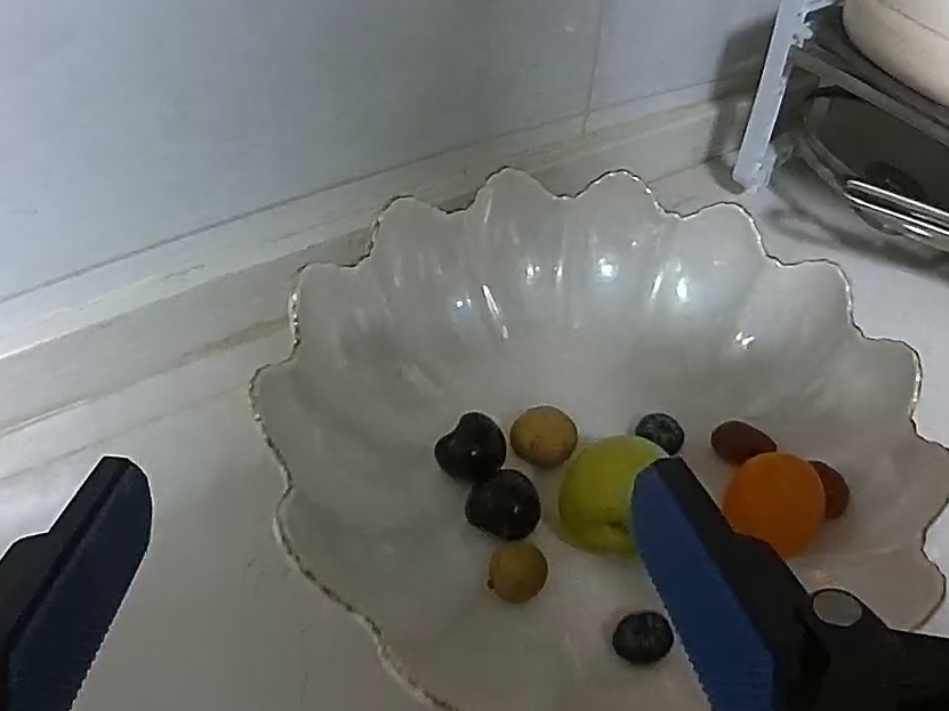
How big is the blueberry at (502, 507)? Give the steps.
Actual size ≈ 2.7 cm
Edges: (490, 535), (520, 472)
Apparent size = sqrt((520 - 490)^2 + (535 - 472)^2) = 70 px
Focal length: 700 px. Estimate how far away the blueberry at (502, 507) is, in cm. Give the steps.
Depth = focal length * actual size / apparent size = 700 * 2.7 / 70 = 27.0 cm
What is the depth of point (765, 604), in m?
0.072
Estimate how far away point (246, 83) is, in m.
0.297
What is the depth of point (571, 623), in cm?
23.5
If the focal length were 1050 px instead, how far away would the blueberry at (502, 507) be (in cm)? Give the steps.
Depth = focal length * actual size / apparent size = 1050 * 2.7 / 70 = 40.5 cm
